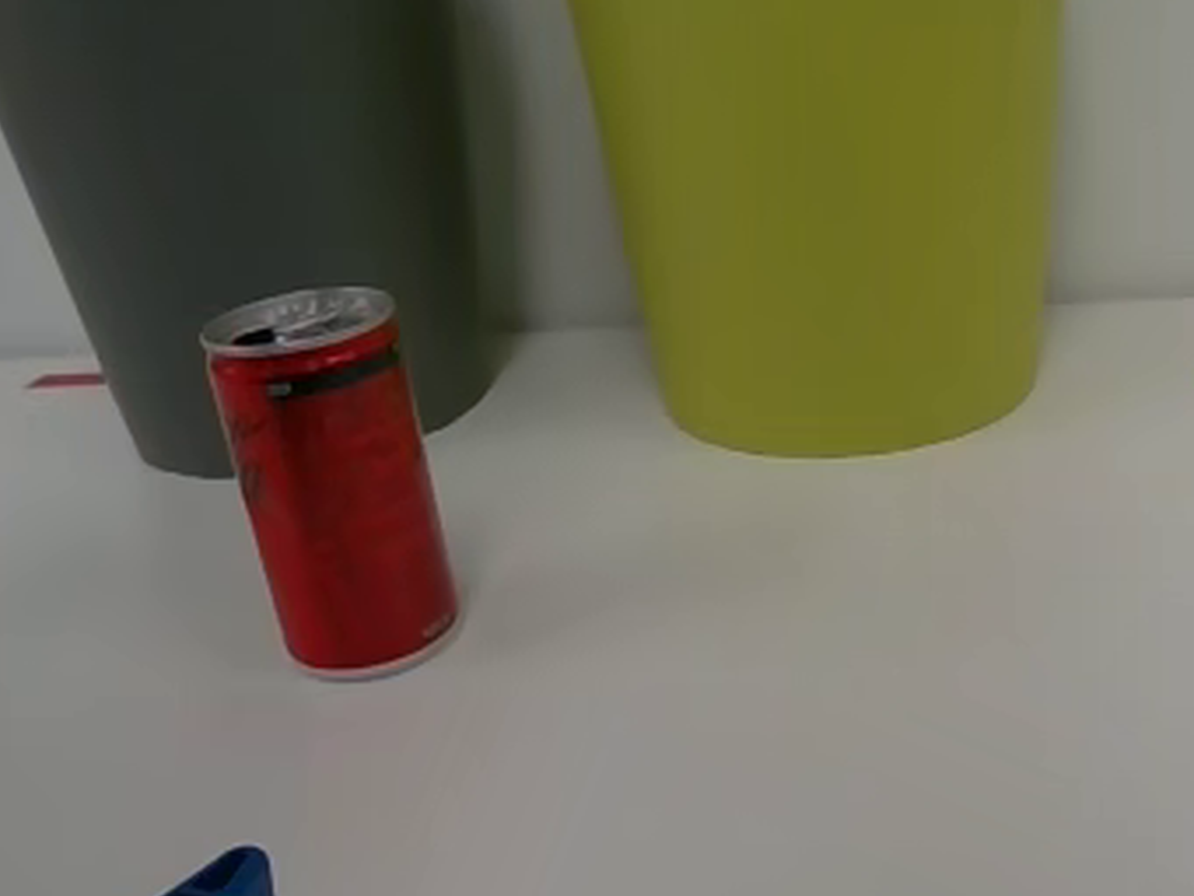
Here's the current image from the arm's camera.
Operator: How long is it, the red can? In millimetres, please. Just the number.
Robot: 110
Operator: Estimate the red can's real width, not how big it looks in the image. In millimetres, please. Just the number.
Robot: 50
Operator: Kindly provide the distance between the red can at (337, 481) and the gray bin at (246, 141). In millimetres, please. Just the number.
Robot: 188
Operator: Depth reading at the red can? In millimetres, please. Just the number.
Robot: 374
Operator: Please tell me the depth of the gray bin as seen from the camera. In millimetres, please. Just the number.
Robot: 495
